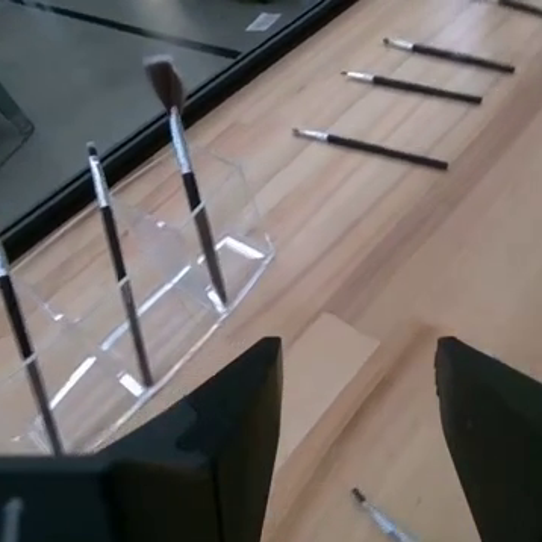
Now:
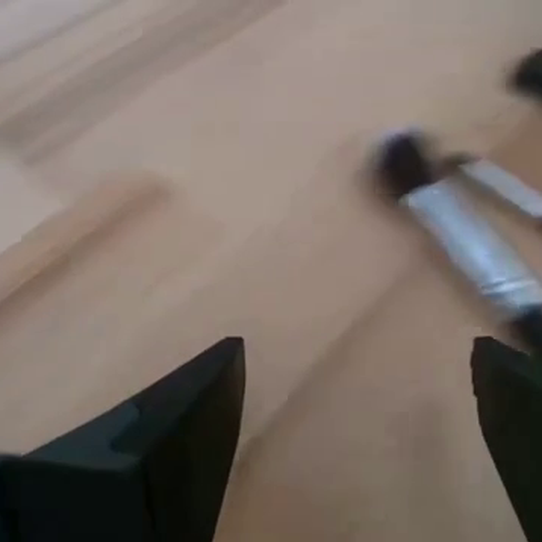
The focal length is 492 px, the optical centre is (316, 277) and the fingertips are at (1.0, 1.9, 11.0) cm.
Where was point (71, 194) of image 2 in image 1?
[380, 336]
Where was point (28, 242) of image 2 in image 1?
[363, 371]
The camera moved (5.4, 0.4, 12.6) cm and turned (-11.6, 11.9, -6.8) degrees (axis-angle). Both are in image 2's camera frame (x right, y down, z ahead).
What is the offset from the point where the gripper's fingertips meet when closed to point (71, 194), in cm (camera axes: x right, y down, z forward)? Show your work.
Match in image 1: (380, 336)
Lens distortion: small
Corrected for the turn = (380, 336) rotated by (11.6, -11.9, 6.8) degrees = (276, 237)
Disparity in x = 276 - 71 = 205 px
Pixels from centre = 276 - 316 = -40 px
Depth = (focal length * move right - pixels from centre * move ahead) / disparity = (492 * 5.4 - (-40) * 12.6) / 205 = (2656.8 - (-504)) / 205 = 3160.8 / 205 = 15.4 cm
Right of the camera = (x - centre x) * depth / focal length = (71 - 316) * 15.4 / 492 = -7.7 cm
Down from the camera = (y - centre y) * depth / focal length = (194 - 277) * 15.4 / 492 = -2.6 cm
Offset = (right, down, depth) - fingertips = (-7.7, -2.6, 15.4) - (1.0, 1.9, 11.0) = (-8.7, -4.5, 4.4) cm
Between the fingers? no
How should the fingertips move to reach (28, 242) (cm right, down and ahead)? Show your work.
Match in image 1: (363, 371)
Lens distortion: small
Corrected for the turn = (363, 371) rotated by (11.6, -11.9, 6.8) degrees = (255, 269)
Disparity in x = 255 - 28 = 227 px
Pixels from centre = 255 - 316 = -61 px
Depth = (focal length * move right - pixels from centre * move ahead) / disparity = (492 * 5.4 - (-61) * 12.6) / 227 = (2656.8 - (-768.6)) / 227 = 3425.4 / 227 = 15.1 cm
Right of the camera = (x - centre x) * depth / focal length = (28 - 316) * 15.1 / 492 = -8.8 cm
Down from the camera = (y - centre y) * depth / focal length = (242 - 277) * 15.1 / 492 = -1.1 cm
Offset = (right, down, depth) - fingertips = (-8.8, -1.1, 15.1) - (1.0, 1.9, 11.0) = (-9.8, -3.0, 4.1) cm
Between the fingers? no
